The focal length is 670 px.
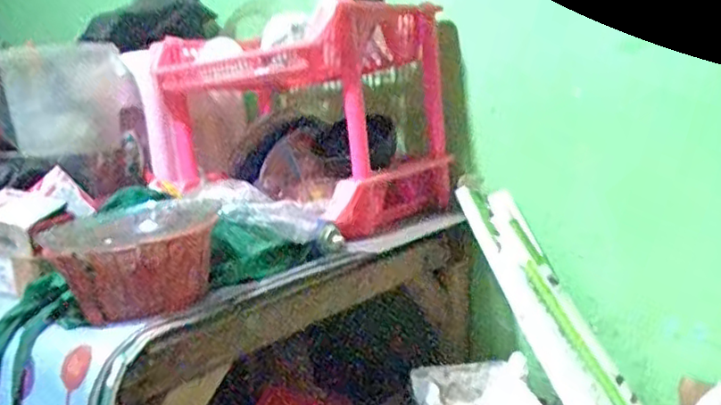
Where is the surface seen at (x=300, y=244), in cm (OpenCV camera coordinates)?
(-8.0, 5.6, 88.8)

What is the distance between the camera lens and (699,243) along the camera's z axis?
99.5cm

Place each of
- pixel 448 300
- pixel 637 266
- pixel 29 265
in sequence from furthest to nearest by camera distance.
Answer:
1. pixel 448 300
2. pixel 637 266
3. pixel 29 265

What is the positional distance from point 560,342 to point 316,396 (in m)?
0.380

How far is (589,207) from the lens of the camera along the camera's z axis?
109.0cm

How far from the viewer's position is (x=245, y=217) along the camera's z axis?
2.830ft

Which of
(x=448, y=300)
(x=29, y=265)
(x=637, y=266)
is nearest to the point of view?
(x=29, y=265)

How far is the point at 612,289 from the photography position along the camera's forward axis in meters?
1.067

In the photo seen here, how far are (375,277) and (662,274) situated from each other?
0.436m

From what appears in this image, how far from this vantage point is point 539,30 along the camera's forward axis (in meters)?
1.107

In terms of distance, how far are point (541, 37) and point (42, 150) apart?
84.2 cm

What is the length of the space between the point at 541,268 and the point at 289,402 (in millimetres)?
437

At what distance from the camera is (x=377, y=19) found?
3.465 ft

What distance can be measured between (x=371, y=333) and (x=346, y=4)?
49.3 centimetres

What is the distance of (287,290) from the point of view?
0.874 meters

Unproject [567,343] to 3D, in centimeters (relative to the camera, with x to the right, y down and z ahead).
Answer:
(31.4, 21.5, 102.4)

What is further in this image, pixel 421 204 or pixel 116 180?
pixel 116 180

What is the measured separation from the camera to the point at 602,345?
108.4 centimetres

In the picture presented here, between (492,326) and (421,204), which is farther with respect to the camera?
(492,326)

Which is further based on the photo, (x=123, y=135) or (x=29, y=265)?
(x=123, y=135)

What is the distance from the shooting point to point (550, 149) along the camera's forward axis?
1.117 metres

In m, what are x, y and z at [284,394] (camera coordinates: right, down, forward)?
(-0.105, 0.264, 0.915)

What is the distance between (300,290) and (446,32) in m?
0.520
